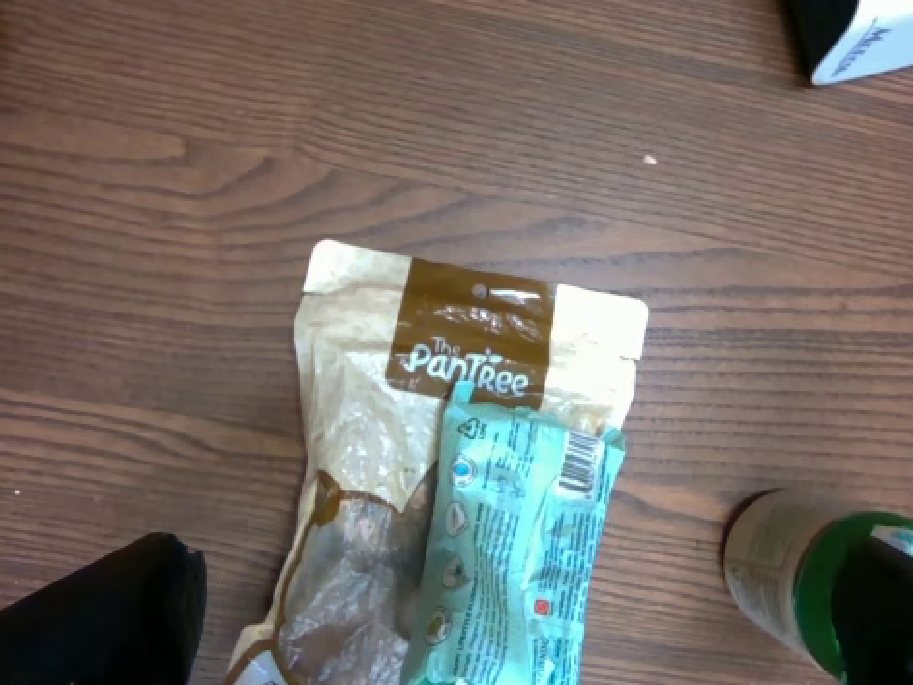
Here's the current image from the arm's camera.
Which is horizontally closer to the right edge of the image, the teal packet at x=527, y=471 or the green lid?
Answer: The green lid
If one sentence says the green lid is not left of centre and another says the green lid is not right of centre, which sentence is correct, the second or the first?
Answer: The first
